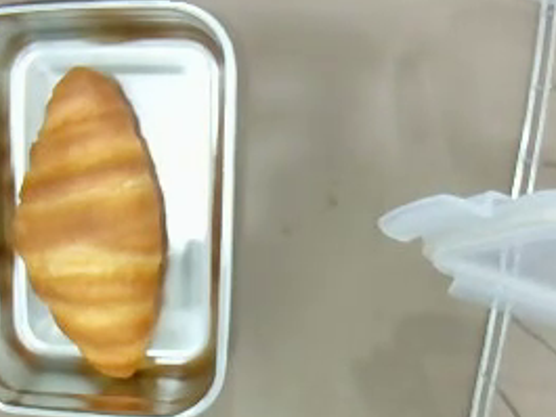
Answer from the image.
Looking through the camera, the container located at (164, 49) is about 35.1 centimetres away.
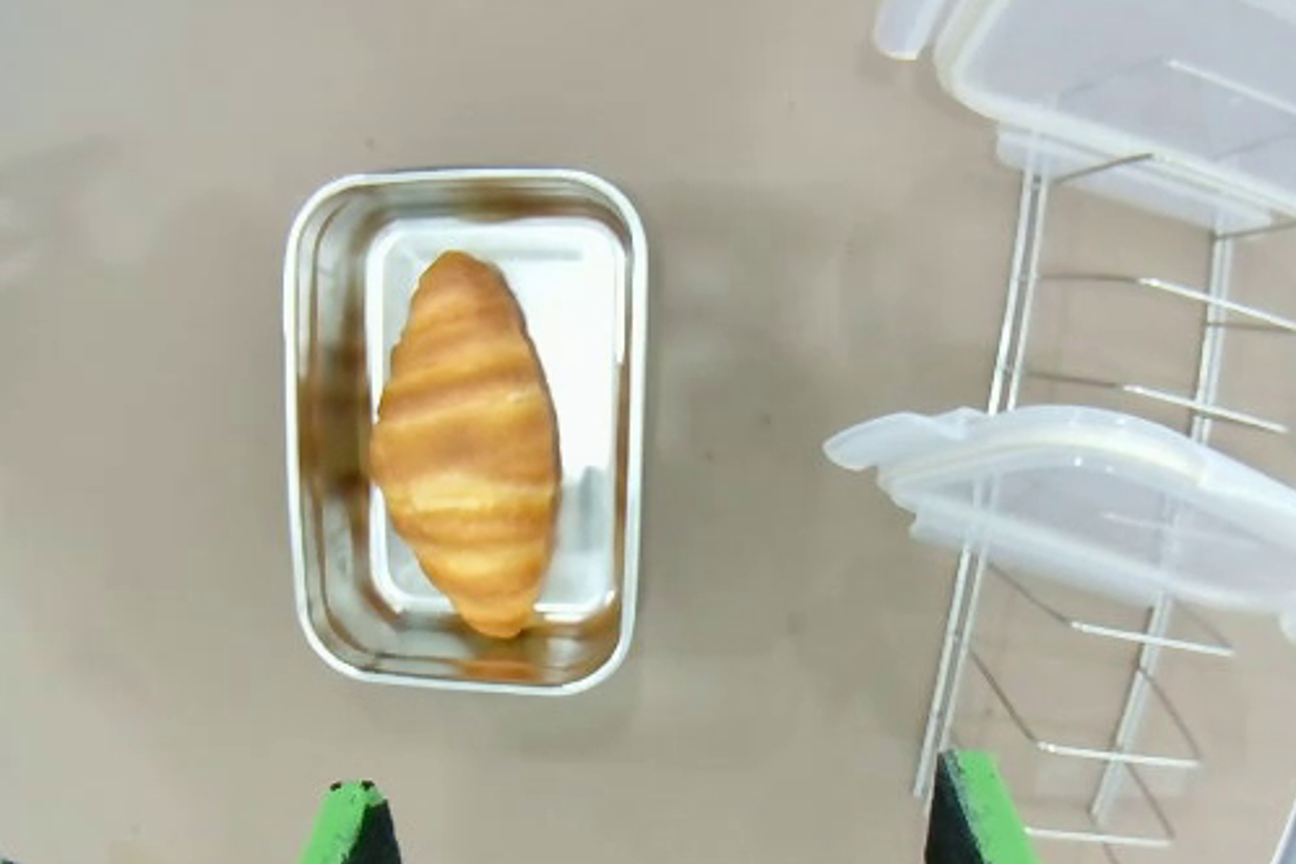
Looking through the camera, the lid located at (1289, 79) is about 20.9 centimetres away.
